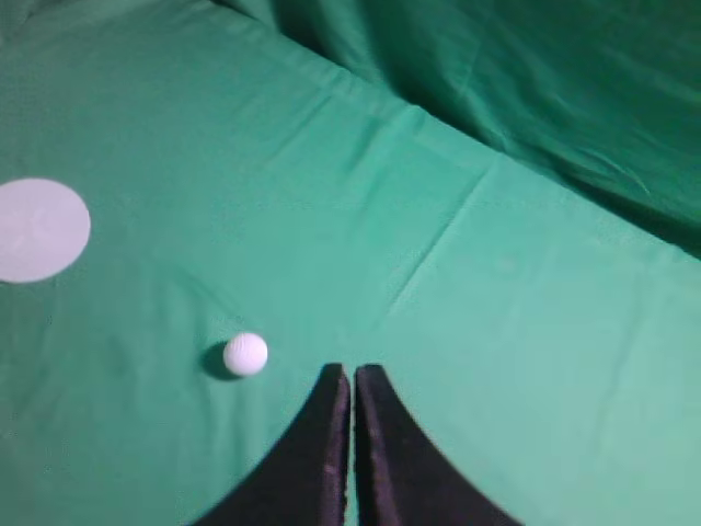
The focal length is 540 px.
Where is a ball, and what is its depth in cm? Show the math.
Pixel: (246, 354)
Opposite edges: (223, 355), (267, 355)
Size in the image = 267 − 223 = 44 px
True size ≈ 4.0 cm
Distance from the camera = focal length × true size ÷ size in the image = 540 × 4.0 ÷ 44 = 49.1 cm
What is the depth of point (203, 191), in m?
0.63
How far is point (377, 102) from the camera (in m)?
0.72
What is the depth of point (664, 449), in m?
0.52
